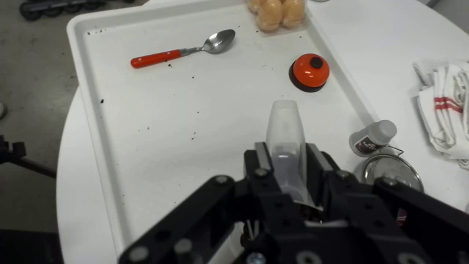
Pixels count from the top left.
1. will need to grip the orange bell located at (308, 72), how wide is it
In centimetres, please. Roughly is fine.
roughly 7 centimeters
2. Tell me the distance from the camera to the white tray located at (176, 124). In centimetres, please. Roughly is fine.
roughly 43 centimeters
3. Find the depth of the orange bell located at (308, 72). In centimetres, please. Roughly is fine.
roughly 46 centimeters
